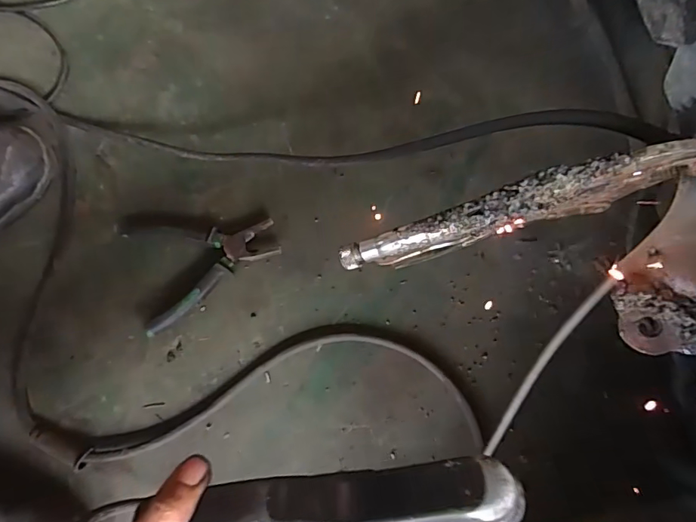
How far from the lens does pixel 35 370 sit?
502mm

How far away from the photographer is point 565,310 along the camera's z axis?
54.4cm

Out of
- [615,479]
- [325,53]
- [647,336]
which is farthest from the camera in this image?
[325,53]

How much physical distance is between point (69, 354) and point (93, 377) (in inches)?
1.45

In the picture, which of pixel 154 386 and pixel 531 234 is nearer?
pixel 154 386

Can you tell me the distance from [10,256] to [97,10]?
0.335m

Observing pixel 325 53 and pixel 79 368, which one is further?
pixel 325 53

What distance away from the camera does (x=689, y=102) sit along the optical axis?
26.5cm

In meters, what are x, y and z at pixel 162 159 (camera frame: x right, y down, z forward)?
(-0.221, -0.121, 0.575)

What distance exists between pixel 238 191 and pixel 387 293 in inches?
8.34

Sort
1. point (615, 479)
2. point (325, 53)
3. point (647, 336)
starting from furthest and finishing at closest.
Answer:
point (325, 53) → point (615, 479) → point (647, 336)

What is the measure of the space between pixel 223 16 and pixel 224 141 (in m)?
0.183

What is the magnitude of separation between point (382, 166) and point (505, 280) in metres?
0.194

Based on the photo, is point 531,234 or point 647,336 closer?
point 647,336

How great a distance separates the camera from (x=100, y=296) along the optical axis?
20.75 inches

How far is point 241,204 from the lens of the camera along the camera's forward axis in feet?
1.854

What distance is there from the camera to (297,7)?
64.1 cm

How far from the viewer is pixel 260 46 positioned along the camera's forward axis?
2.041 ft

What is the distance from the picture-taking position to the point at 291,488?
0.246m

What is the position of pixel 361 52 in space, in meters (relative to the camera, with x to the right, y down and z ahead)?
(0.018, -0.269, 0.621)

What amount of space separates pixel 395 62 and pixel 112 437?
21.42 inches

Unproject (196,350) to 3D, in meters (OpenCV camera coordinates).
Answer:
(-0.164, 0.097, 0.521)

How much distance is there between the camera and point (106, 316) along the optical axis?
0.524 m
